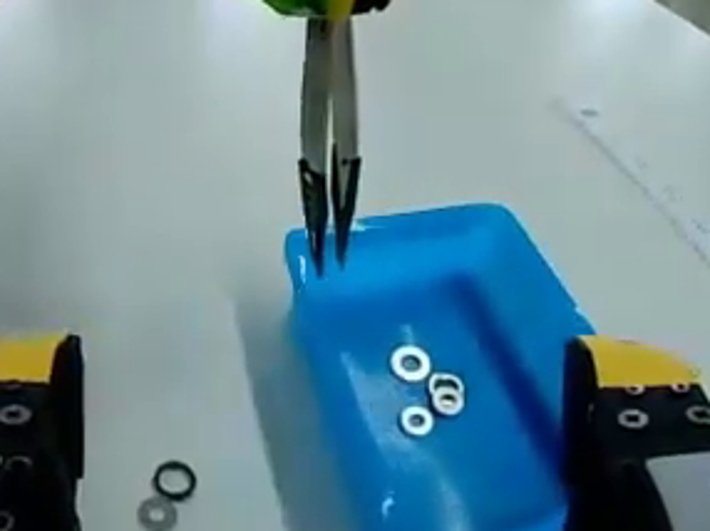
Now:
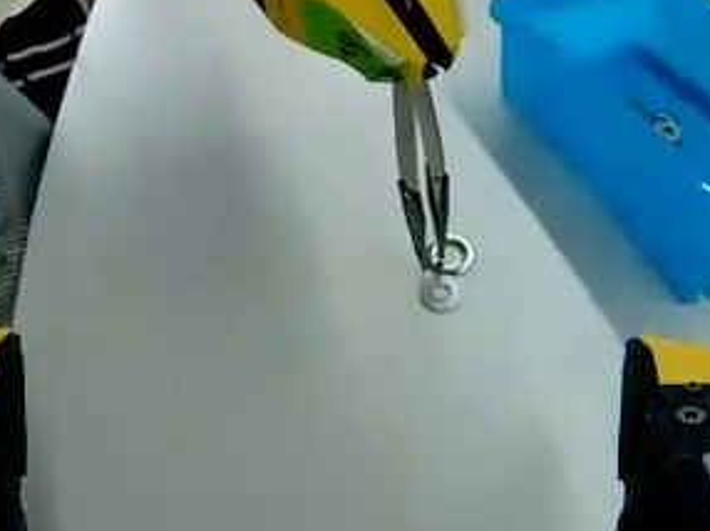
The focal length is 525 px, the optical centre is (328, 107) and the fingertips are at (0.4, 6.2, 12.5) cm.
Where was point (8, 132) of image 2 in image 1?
out of view
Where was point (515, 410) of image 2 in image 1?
out of view
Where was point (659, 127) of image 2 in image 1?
[438, 394]
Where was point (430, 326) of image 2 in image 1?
out of view
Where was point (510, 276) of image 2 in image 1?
[229, 524]
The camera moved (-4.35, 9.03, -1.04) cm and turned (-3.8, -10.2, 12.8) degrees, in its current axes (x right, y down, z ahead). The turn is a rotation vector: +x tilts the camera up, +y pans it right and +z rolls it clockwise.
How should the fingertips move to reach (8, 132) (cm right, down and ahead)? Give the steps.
In image 1: out of view, so can't triangulate
Depth by eye ≈ 28.7 cm
Right of the camera ≈ -20.2 cm
Down from the camera ≈ 1.6 cm
From the fingertips = (right, down, depth) - fingertips = (-20.2, 1.6, 28.7) - (0.4, 6.2, 12.5) = (-20.6, -4.6, 16.2) cm
Between the fingers? no
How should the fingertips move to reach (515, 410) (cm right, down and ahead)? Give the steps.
In image 1: out of view, so can't triangulate
Depth by eye ≈ 13.7 cm
Right of the camera ≈ 5.8 cm
Down from the camera ≈ 9.5 cm
From the fingertips = (right, down, depth) - fingertips = (5.8, 9.5, 13.7) - (0.4, 6.2, 12.5) = (5.4, 3.3, 1.2) cm
Between the fingers? no
